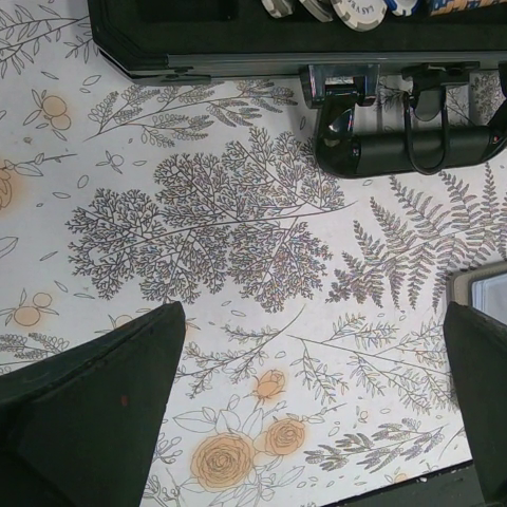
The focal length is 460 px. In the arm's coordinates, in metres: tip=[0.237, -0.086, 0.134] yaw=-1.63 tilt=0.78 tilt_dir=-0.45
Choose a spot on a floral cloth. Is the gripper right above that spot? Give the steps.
Floral cloth: at (89, 198)
Spot straight below the gripper: (245, 258)
Gap right in the picture ≈ -0.079 m
Gap up in the picture ≈ 0.036 m
Picture right, in the arm's axes = (cos(yaw), sin(yaw)) = (cos(-1.63), sin(-1.63)) = (-0.059, -0.998)
Picture up, in the arm's axes = (-sin(yaw), cos(yaw)) = (0.998, -0.059)
Move = gap right × picture right + gap up × picture up = -0.079 × (-0.059, -0.998) + 0.036 × (0.998, -0.059) = (0.041, 0.077) m
Goal = tip + move = (0.237, -0.086) + (0.041, 0.077) = (0.278, -0.009) m
Distance to move = √(0.041² + 0.077²) = 0.087 m
Lined up (within 0.02 m)? 0.087 ≥ 0.02, so no
